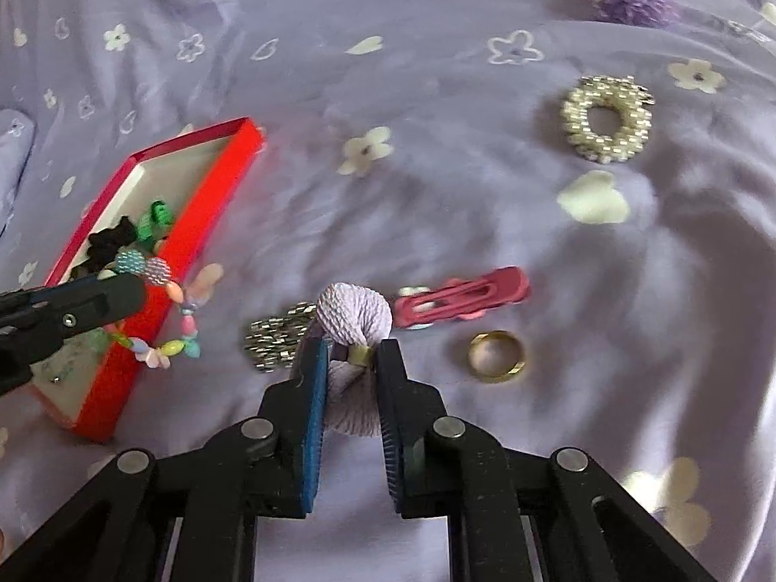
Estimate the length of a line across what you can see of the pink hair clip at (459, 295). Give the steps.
True size ≈ 1.9 cm
Edges: (456, 278), (465, 320)
Apparent size = √((465 − 456)² + (320 − 278)²) = 43 px
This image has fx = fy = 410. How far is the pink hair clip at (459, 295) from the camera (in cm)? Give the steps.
Distance = focal length × true size / apparent size = 410 × 1.9 / 43 = 18.1 cm
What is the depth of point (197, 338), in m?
0.231
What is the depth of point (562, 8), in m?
0.286
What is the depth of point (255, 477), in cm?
6.9
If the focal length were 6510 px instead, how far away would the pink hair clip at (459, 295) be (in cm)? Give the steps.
Distance = focal length × true size / apparent size = 6510 × 1.9 / 43 = 287.7 cm
